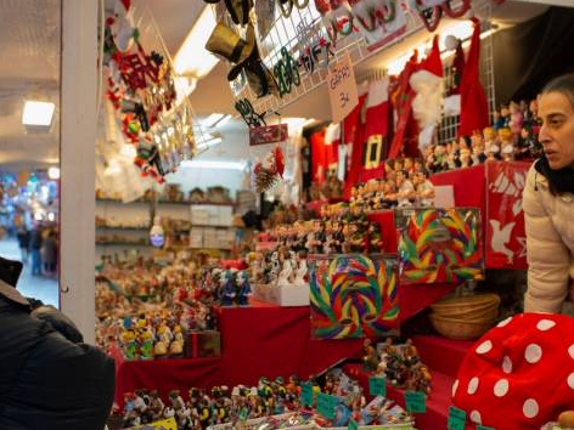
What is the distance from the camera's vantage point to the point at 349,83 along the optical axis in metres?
2.08

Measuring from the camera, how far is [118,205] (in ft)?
36.6

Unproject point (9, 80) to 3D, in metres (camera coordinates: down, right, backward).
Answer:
(-0.87, -1.81, -4.77)

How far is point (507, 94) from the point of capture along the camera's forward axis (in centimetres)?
492

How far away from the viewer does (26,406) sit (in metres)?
1.42

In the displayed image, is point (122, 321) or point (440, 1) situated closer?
point (440, 1)

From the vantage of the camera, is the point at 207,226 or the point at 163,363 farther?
the point at 207,226

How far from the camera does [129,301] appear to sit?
564 centimetres

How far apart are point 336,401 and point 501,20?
10.3 ft

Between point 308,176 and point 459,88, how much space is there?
3839 mm

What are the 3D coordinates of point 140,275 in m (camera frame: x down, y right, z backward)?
(0.59, -1.43, -7.08)

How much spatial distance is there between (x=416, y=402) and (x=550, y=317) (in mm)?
578

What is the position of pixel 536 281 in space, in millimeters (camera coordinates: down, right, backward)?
(256, 964, -2772)

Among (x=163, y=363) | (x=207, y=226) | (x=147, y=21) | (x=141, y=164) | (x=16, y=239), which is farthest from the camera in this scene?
(x=16, y=239)

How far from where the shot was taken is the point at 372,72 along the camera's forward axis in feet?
21.0

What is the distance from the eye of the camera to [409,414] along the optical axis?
9.05 ft

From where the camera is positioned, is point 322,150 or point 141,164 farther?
point 322,150

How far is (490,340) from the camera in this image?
94.9 inches

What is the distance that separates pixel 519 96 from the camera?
15.8 ft

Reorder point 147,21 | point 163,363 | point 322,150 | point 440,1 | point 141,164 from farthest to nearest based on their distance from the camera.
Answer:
point 322,150, point 141,164, point 147,21, point 163,363, point 440,1

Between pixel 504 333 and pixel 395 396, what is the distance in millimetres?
691

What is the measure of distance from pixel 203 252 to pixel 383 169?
2.58 meters

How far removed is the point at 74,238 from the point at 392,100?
142 inches
